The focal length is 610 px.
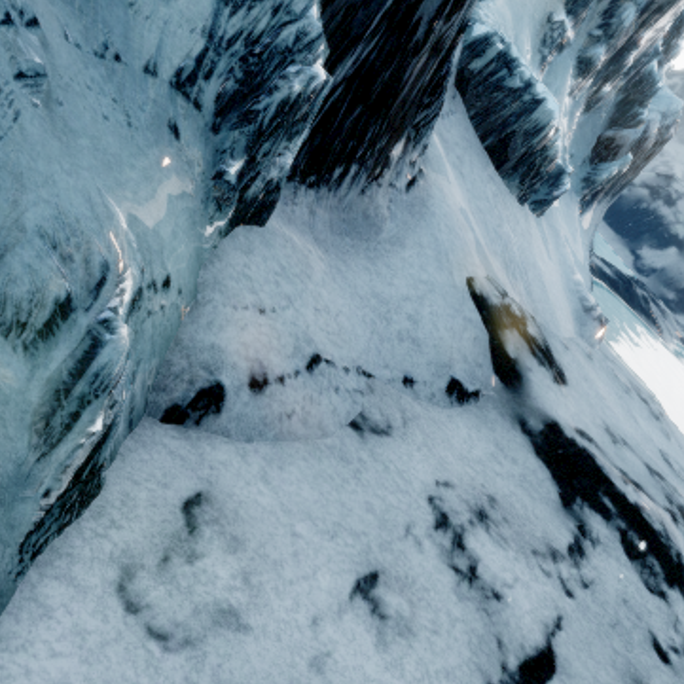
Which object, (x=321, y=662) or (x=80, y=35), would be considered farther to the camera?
(x=321, y=662)

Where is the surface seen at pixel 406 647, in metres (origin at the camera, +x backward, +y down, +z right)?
(-3.84, 1.93, 0.43)

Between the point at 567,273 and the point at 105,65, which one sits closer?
the point at 105,65

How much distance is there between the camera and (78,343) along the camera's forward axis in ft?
9.24

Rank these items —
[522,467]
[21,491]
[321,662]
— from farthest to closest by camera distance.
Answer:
[522,467] → [321,662] → [21,491]

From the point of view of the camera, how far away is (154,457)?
3631 millimetres

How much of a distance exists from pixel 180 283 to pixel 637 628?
534 centimetres

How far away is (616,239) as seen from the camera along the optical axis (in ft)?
136

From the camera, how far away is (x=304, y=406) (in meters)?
4.61

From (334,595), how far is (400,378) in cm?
255

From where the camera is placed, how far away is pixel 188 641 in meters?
3.08

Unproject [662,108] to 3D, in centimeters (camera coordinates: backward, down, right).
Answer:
(-1795, -733, 1008)

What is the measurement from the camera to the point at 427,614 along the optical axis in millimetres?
4133

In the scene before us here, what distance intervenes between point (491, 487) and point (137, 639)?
374 centimetres

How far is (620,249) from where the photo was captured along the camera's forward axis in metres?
40.9

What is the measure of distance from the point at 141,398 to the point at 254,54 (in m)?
2.25

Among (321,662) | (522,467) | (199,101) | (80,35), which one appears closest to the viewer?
(80,35)

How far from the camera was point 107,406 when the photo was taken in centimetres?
287

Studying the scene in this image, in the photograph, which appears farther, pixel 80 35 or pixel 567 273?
pixel 567 273

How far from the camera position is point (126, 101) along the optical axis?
333 cm

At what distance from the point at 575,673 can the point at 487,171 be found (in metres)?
8.07

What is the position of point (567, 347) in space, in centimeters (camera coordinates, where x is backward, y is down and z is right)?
(-1093, 10, 424)

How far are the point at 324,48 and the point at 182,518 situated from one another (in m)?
3.29
